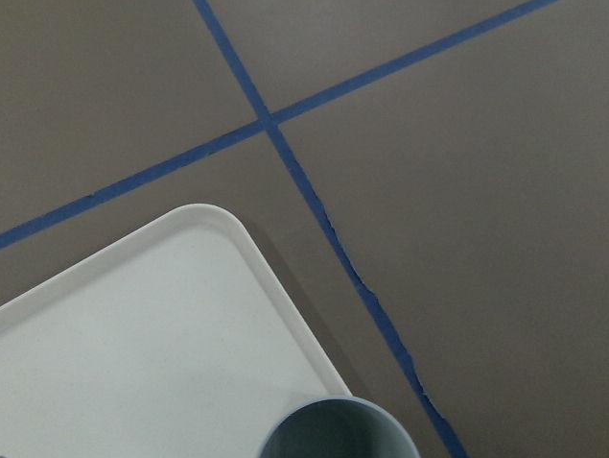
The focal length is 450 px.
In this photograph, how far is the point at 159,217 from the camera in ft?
0.958

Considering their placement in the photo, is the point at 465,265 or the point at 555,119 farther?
the point at 555,119

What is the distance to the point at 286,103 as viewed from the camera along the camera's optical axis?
0.330m

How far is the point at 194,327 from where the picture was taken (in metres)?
0.284

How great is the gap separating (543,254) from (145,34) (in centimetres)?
33.4

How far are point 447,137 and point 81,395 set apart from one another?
0.988 feet

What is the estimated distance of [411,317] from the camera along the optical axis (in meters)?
0.296

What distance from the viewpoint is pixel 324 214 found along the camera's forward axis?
1.018ft

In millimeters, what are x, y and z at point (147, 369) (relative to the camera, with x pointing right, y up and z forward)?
(-97, -87, 276)

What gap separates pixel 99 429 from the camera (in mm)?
265

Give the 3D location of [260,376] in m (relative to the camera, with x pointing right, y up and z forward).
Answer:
(-0.028, -0.092, 0.279)

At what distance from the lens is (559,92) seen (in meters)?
0.350

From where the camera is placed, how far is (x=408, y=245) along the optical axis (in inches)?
12.16

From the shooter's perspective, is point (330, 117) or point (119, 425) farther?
point (330, 117)

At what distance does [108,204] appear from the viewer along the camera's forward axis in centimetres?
30.1

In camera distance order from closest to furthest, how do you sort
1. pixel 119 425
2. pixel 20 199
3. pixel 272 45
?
pixel 119 425
pixel 20 199
pixel 272 45

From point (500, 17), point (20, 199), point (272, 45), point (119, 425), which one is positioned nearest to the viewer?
point (119, 425)

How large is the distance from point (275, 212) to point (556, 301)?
0.203 meters

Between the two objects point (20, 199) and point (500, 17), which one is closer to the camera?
point (20, 199)

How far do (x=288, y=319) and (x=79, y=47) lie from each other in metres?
0.252

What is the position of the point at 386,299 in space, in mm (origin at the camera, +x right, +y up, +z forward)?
(55, -47, 298)

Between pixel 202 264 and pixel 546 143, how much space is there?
0.881 ft

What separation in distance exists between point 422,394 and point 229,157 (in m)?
0.204
